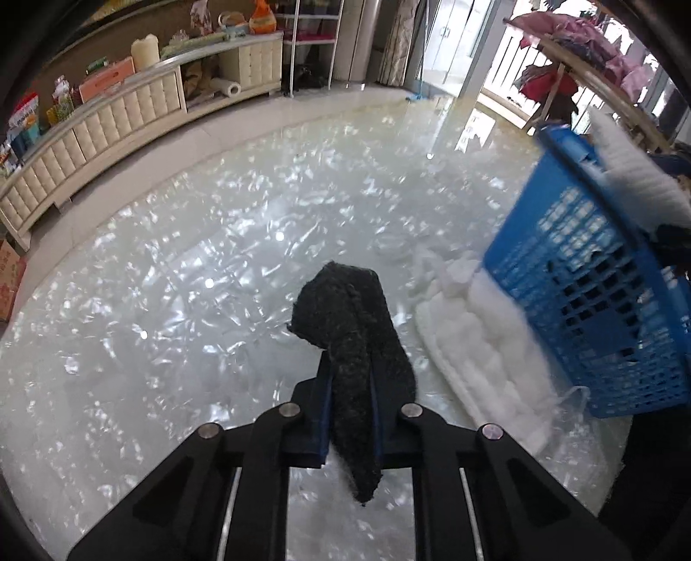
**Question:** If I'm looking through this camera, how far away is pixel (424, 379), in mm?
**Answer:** 154

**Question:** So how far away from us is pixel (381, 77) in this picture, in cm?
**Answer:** 143.1

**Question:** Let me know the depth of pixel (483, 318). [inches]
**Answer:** 6.7

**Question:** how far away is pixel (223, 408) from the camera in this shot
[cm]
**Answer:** 12.9

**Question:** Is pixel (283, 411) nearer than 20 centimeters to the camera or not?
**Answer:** Yep.

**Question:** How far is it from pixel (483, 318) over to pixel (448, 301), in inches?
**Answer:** 1.2

